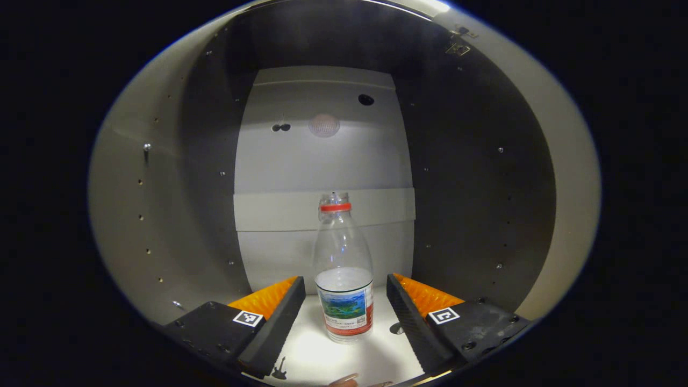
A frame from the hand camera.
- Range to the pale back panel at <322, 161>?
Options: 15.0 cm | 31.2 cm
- 31.2 cm
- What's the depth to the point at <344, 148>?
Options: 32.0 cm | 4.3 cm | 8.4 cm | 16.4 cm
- 32.0 cm
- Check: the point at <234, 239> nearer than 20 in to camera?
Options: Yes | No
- Yes
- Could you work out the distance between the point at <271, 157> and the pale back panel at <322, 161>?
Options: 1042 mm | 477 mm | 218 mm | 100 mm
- 100 mm
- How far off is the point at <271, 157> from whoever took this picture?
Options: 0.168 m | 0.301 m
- 0.301 m
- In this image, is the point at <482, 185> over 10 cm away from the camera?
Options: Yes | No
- Yes
